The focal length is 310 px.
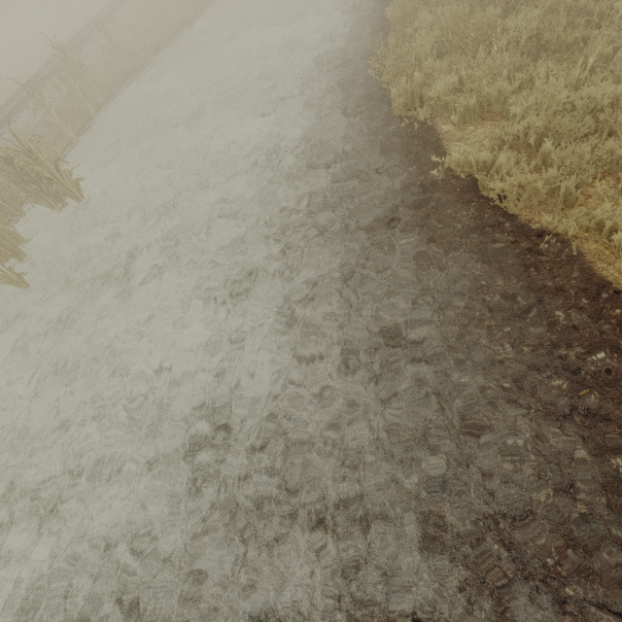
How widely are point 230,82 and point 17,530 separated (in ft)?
35.0

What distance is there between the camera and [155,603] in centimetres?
291

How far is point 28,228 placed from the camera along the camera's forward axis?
822cm

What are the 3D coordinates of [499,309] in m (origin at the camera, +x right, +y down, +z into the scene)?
(1.89, -0.01, 3.13)

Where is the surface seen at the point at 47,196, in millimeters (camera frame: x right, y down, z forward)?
(-6556, -2837, 7727)

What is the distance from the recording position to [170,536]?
316 cm

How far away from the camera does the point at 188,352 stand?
432 centimetres

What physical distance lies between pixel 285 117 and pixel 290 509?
713cm

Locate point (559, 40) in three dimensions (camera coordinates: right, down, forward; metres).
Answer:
(3.62, -3.95, 4.54)

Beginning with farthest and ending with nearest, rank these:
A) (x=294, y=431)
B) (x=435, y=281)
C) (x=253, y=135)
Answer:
(x=253, y=135) > (x=435, y=281) > (x=294, y=431)

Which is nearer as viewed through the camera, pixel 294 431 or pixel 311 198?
pixel 294 431

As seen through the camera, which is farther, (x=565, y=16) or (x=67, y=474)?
(x=565, y=16)

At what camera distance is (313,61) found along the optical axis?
7.62 m

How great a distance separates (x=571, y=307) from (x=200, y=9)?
1929 centimetres

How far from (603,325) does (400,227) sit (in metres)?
2.28

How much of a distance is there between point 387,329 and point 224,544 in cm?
266

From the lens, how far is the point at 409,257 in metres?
3.81

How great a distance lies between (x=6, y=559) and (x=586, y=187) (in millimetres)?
7920

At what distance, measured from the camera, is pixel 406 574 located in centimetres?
240

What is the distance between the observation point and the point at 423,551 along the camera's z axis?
7.98ft

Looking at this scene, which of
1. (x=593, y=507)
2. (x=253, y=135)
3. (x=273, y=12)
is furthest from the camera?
(x=273, y=12)

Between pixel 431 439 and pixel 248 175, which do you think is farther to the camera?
pixel 248 175

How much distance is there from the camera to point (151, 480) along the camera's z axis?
11.6 ft
